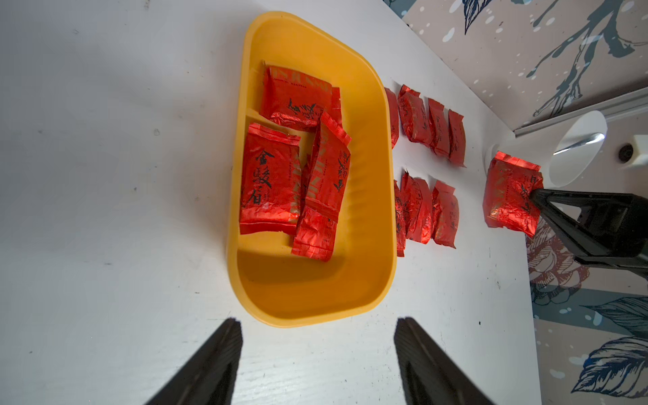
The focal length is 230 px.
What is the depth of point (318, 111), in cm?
25.4
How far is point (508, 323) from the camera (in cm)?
48.9
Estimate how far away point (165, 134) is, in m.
0.19
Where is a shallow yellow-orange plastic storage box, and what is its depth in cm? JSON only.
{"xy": [320, 291], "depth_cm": 22.6}
